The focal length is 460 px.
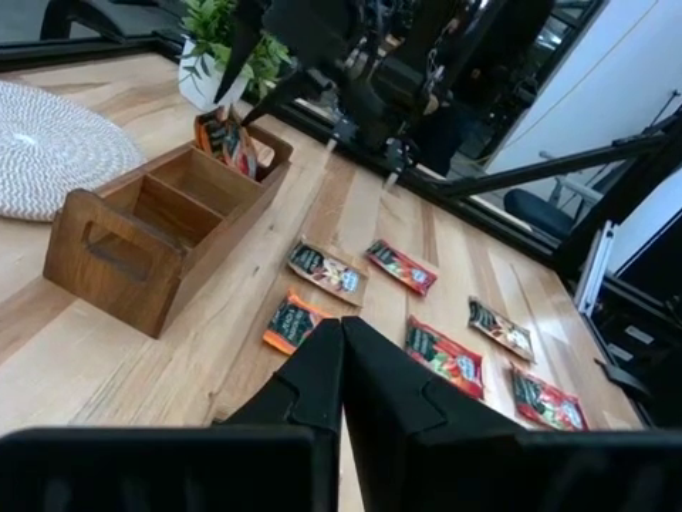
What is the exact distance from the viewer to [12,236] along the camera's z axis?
0.268 m

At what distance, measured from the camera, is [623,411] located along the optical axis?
498mm

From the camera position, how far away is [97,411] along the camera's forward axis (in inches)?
8.38

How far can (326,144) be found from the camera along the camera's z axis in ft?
2.433

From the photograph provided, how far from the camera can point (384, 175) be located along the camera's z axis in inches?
29.51

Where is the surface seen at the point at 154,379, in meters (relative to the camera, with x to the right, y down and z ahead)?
(-0.103, 0.067, 0.243)

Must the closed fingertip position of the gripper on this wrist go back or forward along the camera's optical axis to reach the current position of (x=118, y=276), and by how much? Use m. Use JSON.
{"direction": "forward", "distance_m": 0.139}

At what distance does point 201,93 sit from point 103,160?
248 mm

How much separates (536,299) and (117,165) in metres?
0.540

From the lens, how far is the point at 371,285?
1.466 feet

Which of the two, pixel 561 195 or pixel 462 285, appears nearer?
pixel 462 285

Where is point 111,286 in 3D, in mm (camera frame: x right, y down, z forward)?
(-132, 17, 253)

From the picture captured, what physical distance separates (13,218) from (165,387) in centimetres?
15.6

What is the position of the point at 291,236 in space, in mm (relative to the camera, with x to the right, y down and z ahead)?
(-48, -18, 445)

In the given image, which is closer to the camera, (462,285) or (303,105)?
(462,285)

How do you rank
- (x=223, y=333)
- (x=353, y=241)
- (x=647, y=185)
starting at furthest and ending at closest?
(x=647, y=185) > (x=353, y=241) > (x=223, y=333)

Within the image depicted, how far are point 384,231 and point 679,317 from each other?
592 mm

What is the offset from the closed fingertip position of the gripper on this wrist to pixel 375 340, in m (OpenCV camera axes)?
(0.006, -0.004, -0.019)

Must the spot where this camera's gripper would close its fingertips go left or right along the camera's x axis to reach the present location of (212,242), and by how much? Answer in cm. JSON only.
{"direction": "left", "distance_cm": 8.1}

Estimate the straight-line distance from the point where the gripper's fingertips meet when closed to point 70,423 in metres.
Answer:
0.167

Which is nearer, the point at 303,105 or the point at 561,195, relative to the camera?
the point at 303,105

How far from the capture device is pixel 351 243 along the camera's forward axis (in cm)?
49.8

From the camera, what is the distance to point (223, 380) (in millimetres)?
268

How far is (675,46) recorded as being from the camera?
315.4 centimetres

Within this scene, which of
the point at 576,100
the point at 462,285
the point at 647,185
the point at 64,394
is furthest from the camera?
the point at 576,100

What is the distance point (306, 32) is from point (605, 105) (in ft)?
11.736

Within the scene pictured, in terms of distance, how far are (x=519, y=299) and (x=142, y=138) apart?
1.605 feet
